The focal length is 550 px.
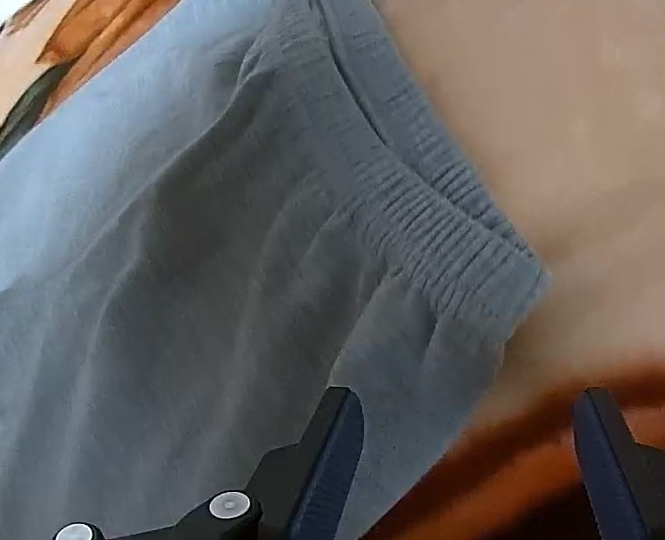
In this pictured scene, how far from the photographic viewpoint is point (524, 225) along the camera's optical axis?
0.154 metres

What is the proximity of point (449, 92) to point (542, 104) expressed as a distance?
0.034 metres

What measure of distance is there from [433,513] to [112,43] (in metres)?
0.505

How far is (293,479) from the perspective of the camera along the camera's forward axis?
83 mm

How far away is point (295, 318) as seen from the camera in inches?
5.99

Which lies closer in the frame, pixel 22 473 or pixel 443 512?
pixel 443 512

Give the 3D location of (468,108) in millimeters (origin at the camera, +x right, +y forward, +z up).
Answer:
(45, 177, 55)

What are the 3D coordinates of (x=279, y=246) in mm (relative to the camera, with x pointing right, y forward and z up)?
(-16, 165, 7)

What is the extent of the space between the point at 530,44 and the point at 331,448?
0.514 feet

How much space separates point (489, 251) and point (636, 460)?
0.216ft

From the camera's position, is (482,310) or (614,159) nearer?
(482,310)

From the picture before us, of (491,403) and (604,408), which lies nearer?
(604,408)

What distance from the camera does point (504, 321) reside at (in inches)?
4.90

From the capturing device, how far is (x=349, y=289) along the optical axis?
5.80 inches

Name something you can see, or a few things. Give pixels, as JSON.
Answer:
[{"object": "elastic waistband", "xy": [418, 197]}, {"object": "pants", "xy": [133, 242]}]

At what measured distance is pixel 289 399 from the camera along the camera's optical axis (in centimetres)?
14.3

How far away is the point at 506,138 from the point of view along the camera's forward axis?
0.548 ft

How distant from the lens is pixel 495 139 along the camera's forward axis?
0.553ft
